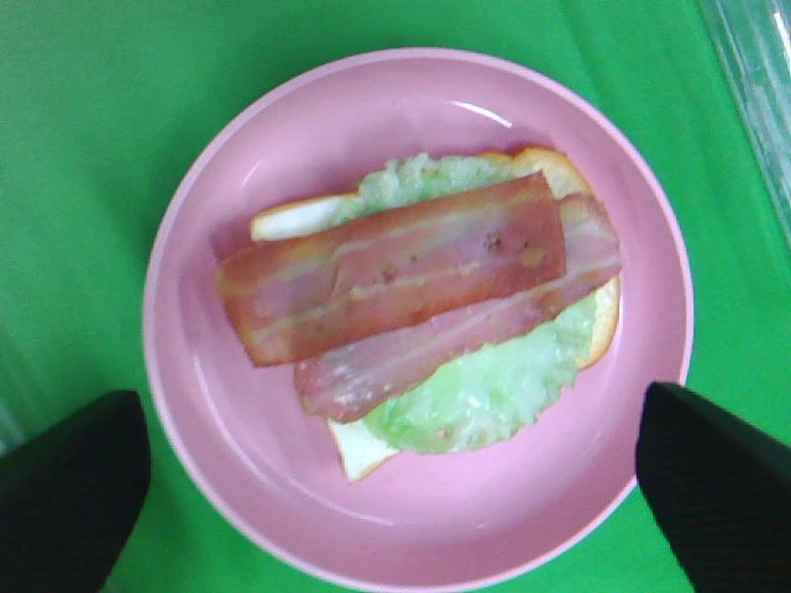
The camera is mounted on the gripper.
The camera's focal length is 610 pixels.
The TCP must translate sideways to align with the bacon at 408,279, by 0.7 cm to the right.
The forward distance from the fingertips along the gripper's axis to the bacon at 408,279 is 11.0 cm.
